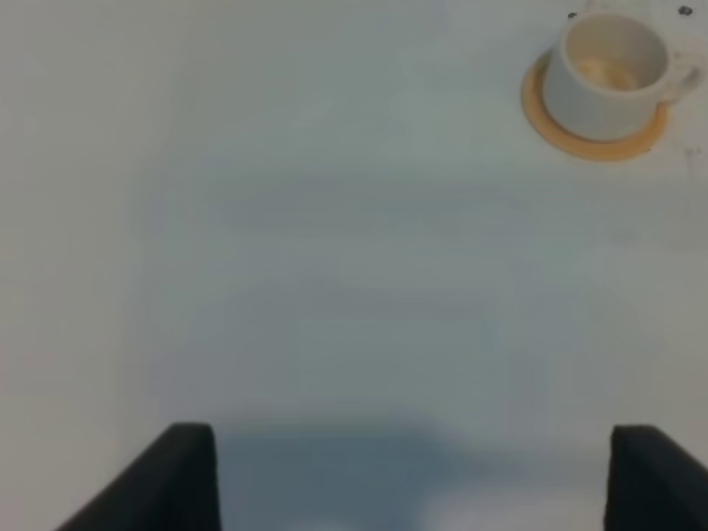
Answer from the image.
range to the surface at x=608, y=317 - 357 mm
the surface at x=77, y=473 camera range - 315 mm
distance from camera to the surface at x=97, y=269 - 358 mm
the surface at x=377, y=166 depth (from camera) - 392 mm
